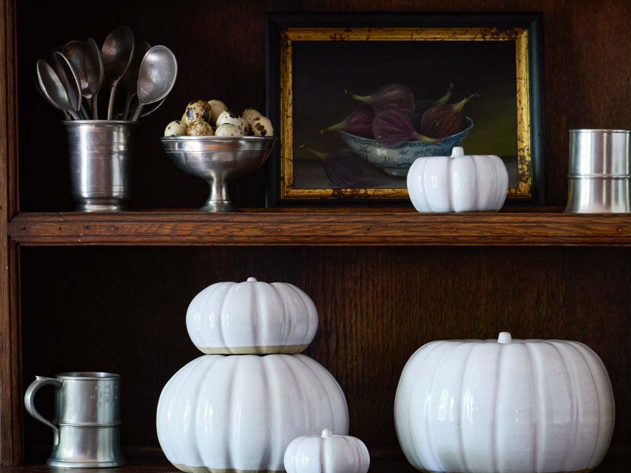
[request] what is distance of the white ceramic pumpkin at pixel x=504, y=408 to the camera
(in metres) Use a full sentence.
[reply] The white ceramic pumpkin at pixel x=504, y=408 is at a depth of 1.81 metres.
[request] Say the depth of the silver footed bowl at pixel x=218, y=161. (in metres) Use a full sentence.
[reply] Looking through the camera, the silver footed bowl at pixel x=218, y=161 is about 1.93 metres away.
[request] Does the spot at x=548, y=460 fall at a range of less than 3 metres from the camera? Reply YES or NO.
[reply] YES
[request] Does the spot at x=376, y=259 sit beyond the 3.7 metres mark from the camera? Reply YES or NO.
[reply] NO
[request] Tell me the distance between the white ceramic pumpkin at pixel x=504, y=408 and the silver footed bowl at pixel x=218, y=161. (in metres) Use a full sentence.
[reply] As the crow flies, the white ceramic pumpkin at pixel x=504, y=408 to the silver footed bowl at pixel x=218, y=161 is 0.45 metres.
